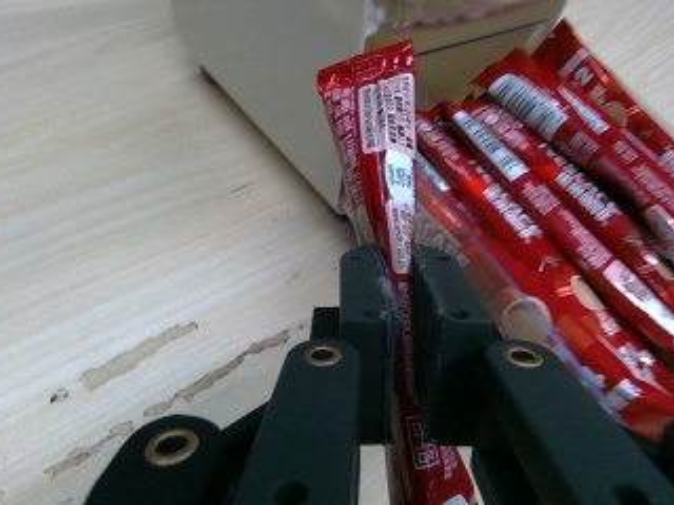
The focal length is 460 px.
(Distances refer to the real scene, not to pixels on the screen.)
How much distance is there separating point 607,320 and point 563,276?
0.062 feet

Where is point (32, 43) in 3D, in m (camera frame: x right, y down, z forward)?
(-0.184, -0.127, 0.282)

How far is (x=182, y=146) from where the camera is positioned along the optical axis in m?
0.25

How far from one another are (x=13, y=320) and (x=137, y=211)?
6.7 cm

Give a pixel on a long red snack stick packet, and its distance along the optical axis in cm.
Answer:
[386,137], 10.5 cm

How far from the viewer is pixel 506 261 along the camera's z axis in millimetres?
140

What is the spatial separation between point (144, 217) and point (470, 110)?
0.508ft

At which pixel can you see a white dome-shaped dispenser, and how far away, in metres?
(276, 72), 0.192 metres

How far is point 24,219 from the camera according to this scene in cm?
20.9

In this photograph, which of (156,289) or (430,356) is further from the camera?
(156,289)

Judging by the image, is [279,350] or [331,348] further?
[279,350]

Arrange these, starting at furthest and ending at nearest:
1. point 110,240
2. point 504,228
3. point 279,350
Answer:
point 110,240 → point 279,350 → point 504,228

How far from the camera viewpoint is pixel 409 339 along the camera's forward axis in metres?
0.09

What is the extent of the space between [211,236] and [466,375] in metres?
0.16

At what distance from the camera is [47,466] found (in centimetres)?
15.5

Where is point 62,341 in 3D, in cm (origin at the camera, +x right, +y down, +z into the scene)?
(-10.6, 3.5, 17.9)

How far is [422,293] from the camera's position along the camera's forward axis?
8.9 cm

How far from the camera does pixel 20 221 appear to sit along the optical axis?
0.684ft

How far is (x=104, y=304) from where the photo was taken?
7.48 inches
